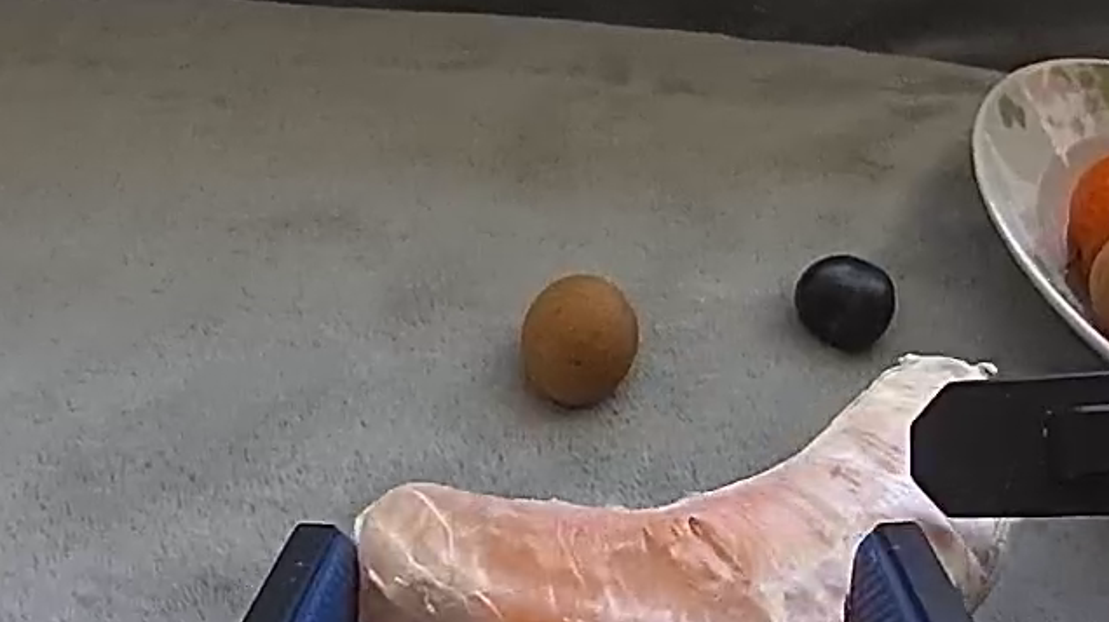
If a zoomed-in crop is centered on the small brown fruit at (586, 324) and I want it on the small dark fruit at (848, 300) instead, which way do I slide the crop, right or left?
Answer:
Right
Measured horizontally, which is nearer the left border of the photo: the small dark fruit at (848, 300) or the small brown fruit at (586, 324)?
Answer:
The small brown fruit
